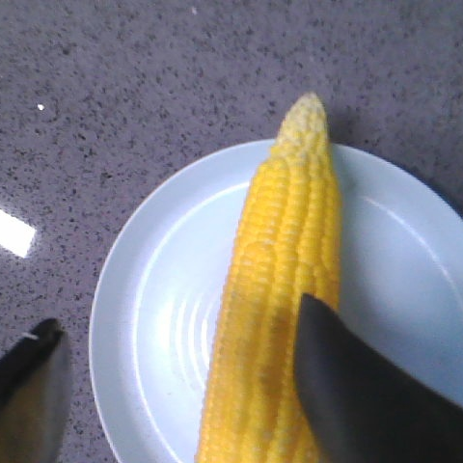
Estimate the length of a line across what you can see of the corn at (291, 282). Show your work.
True size: about 4.3 cm
Edges: (227, 274), (337, 288)
Apparent size = sqrt((337 - 227)^2 + (288 - 274)^2) = 111 px
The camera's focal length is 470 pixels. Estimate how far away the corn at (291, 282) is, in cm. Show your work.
Distance from the camera = focal length * true size / apparent size = 470 * 4.3 / 111 = 18.2 cm
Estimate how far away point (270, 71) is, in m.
0.252
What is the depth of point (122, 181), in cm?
27.8
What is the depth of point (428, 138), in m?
0.212
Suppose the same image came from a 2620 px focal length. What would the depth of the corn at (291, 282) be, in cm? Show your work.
Distance from the camera = focal length * true size / apparent size = 2620 * 4.3 / 111 = 101.5 cm
